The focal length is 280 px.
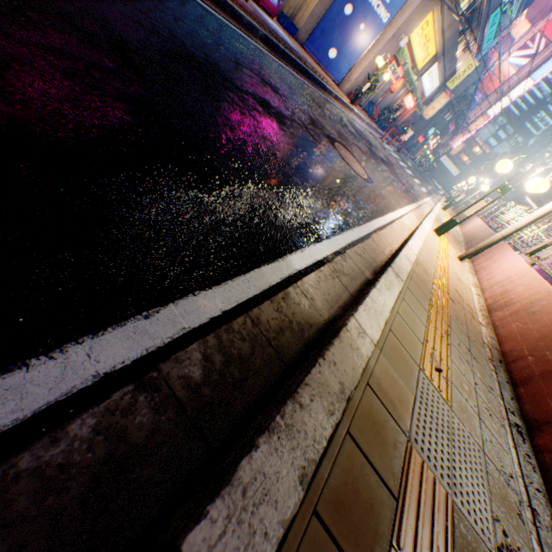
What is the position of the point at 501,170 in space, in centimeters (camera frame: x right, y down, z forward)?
(486, -228, 595)

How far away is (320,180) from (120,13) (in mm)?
2591

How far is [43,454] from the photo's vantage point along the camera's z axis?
0.69m

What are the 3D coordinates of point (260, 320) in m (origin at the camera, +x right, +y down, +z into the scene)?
(-0.08, 0.24, 1.46)

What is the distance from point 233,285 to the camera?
150cm

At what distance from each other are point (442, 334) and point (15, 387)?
120 inches

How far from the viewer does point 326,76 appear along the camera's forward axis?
47.7 feet

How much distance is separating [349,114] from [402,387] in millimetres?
14508

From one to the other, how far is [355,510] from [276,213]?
192cm

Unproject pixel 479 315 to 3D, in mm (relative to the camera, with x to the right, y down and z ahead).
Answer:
(3464, 667, 4688)

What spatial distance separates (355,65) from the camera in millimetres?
14648

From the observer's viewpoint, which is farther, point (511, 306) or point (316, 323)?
point (511, 306)

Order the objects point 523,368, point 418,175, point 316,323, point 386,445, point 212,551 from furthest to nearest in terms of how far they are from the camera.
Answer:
point 418,175, point 523,368, point 316,323, point 386,445, point 212,551

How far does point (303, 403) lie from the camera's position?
107 centimetres

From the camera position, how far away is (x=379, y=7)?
12859 millimetres

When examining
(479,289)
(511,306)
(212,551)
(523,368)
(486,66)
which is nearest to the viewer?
(212,551)

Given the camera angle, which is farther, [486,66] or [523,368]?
[486,66]

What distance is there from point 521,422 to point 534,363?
973 millimetres

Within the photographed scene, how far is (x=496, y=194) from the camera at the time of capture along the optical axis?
111ft

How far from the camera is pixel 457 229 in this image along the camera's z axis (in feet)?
47.5

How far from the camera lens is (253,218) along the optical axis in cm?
202

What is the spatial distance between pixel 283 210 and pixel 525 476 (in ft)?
9.12

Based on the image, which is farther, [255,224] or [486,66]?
[486,66]
